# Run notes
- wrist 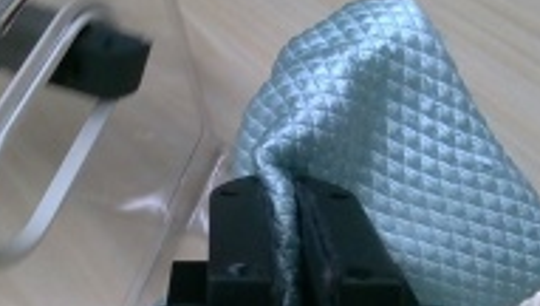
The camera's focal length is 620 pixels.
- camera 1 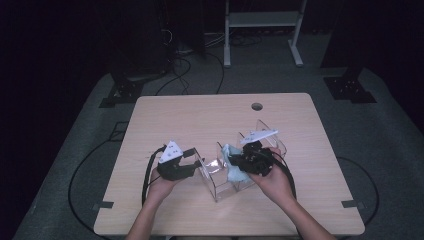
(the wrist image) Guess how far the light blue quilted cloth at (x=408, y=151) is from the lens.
About 10.8 centimeters.
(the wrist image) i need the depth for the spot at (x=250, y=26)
The camera is 33.5 centimeters from the spot at (x=250, y=26).
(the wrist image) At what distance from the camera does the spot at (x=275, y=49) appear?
Looks like 32.4 centimeters.
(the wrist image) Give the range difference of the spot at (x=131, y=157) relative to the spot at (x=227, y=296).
Close to 22.1 centimeters.
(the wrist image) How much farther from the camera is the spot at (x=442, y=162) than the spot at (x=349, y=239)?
2.9 centimeters, approximately.
